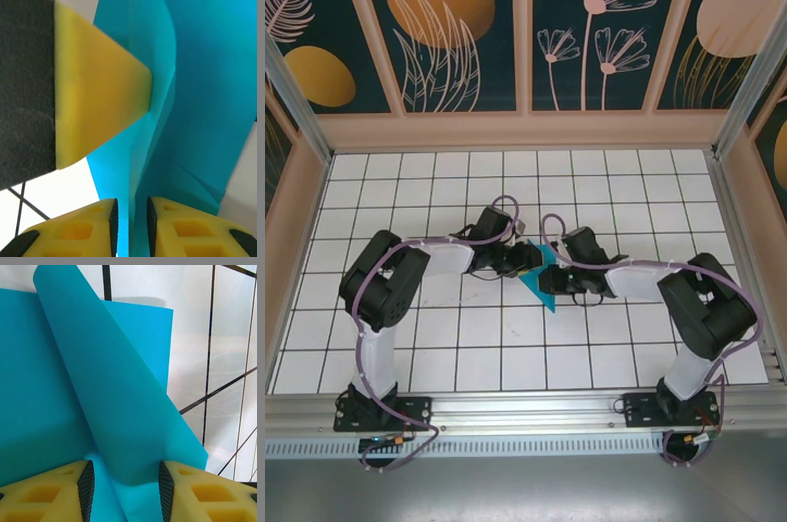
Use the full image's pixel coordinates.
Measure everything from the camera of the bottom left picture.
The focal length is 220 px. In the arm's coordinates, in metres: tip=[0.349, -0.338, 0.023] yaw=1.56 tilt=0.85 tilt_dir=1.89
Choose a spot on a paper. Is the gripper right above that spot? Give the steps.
Paper: pixel (14, 367)
Going straight down, the gripper lands at: (126, 470)
Gap right in the picture: about -0.037 m
Gap up in the picture: about 0.047 m
Picture right, in the arm's axes = (cos(yaw), sin(yaw)) = (cos(1.56), sin(1.56)) = (0.011, 1.000)
Picture up, in the arm's axes = (-sin(yaw), cos(yaw)) = (-1.000, 0.011)
Move = gap right * picture right + gap up * picture up = -0.037 * (0.011, 1.000) + 0.047 * (-1.000, 0.011) = (-0.047, -0.036) m
New position = tip + move = (0.349, -0.338) + (-0.047, -0.036) = (0.302, -0.374) m
Length of the move = sqrt((-0.047)^2 + (-0.036)^2) = 0.059 m
Lined up (within 0.02 m)? 0.059 >= 0.02, so no
